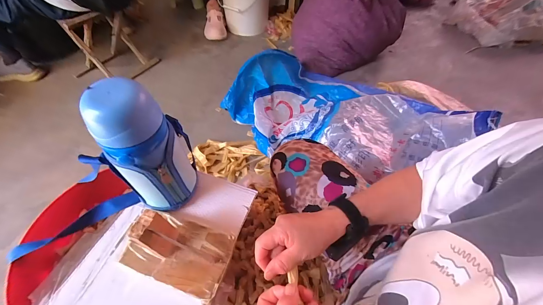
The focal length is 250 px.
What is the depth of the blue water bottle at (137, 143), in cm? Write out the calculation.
Edge pixels: (142, 85), (143, 203)
Actual size ≈ 15.9 cm
Size in the image = √((143 − 142)² + (203 − 85)²) = 118 px
Distance from the camera = focal length × actual size ÷ size in the image = 250 × 15.9 ÷ 118 = 33.7 cm
